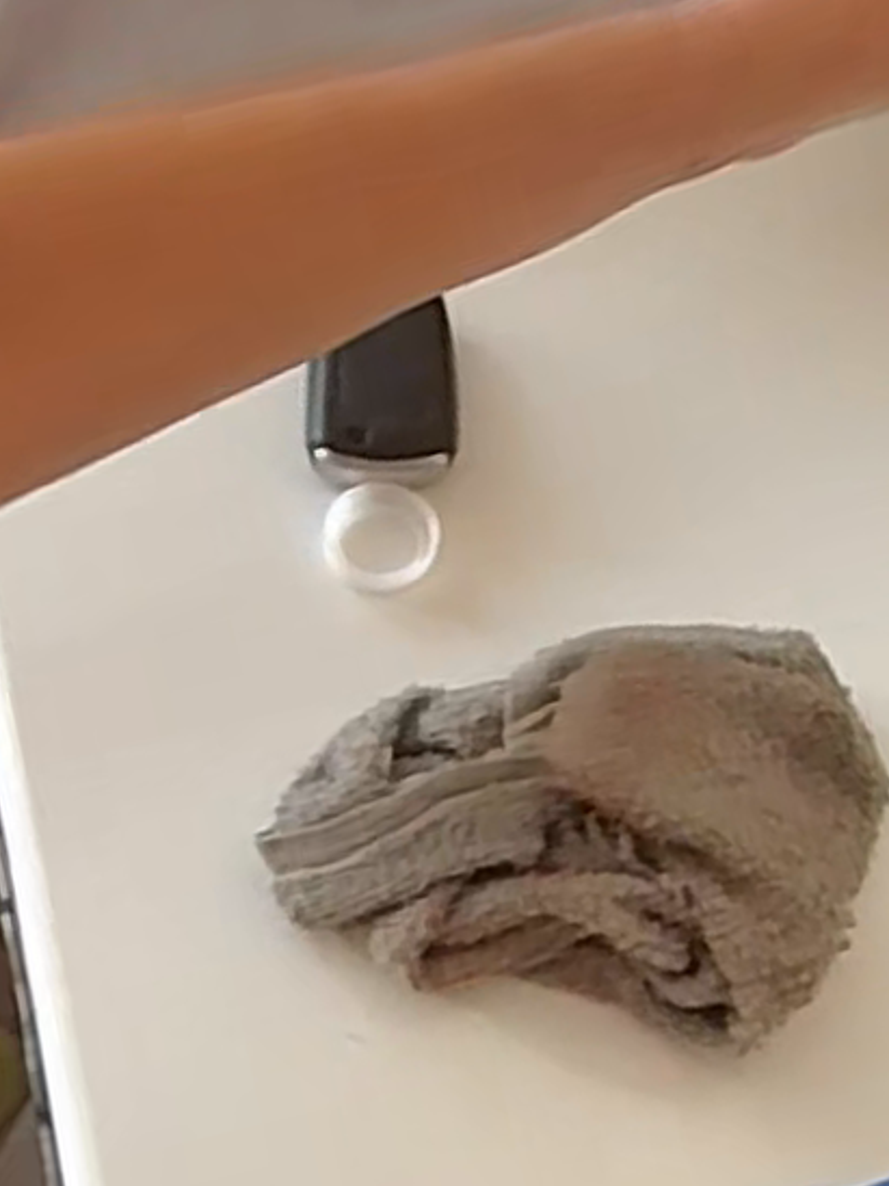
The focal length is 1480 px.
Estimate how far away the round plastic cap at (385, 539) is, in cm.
41.6
